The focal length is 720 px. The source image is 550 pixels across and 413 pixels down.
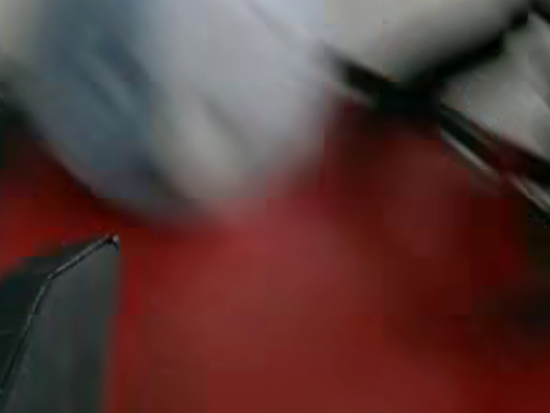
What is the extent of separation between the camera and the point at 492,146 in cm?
23.0

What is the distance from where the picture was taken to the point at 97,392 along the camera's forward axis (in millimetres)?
91

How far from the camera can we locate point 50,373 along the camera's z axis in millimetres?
74

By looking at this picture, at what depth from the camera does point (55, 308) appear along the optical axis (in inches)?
3.08

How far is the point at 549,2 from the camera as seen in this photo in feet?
0.635

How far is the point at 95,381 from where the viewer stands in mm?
92

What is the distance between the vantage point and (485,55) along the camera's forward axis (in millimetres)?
217
